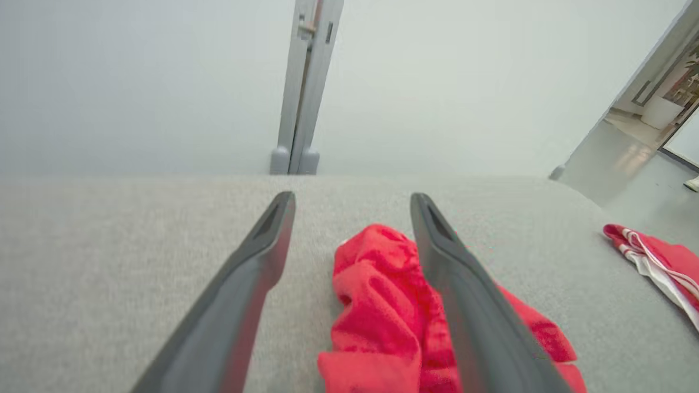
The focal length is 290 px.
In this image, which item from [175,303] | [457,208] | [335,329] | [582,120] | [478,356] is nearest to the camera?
[478,356]

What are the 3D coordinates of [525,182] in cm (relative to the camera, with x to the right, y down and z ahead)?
(31.9, -2.6, 52.0)

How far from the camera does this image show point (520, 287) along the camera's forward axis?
0.950 feet

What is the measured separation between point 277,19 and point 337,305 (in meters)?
0.469

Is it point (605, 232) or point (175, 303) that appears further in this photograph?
point (605, 232)

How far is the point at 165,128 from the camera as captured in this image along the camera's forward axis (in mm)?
526

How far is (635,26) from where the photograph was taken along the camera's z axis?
0.725 m

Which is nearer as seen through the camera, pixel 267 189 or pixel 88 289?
pixel 88 289

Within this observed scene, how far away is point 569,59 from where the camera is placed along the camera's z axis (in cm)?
73.1

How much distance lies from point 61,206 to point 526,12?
0.841 m

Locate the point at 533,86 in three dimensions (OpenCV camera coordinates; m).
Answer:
(0.494, -0.297, 0.755)

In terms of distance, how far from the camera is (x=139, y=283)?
0.642ft

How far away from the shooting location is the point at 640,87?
3.204 meters

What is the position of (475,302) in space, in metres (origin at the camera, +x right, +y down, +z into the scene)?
(0.030, 0.025, 0.070)

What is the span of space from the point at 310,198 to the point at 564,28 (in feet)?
2.544

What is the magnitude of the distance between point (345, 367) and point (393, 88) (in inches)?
23.35

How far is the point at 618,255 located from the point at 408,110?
0.467 m

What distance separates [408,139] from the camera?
2.419 feet

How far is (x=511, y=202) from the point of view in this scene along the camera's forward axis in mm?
435

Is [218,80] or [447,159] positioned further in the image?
[447,159]

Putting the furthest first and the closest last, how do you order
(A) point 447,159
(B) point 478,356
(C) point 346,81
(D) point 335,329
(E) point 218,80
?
(A) point 447,159, (C) point 346,81, (E) point 218,80, (D) point 335,329, (B) point 478,356

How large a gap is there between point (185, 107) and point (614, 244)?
0.734m

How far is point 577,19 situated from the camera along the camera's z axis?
0.656 meters
